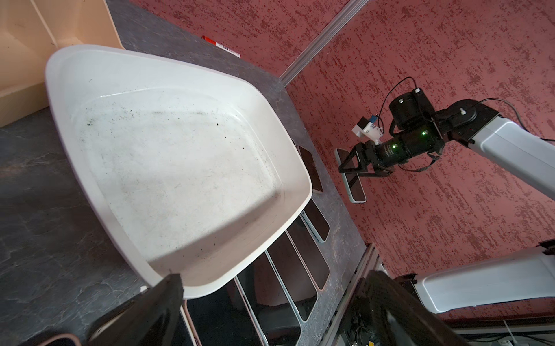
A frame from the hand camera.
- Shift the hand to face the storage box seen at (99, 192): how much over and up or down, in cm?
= 14.0 to the left, 0.5 up
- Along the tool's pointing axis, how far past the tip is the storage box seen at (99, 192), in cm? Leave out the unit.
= 6.9
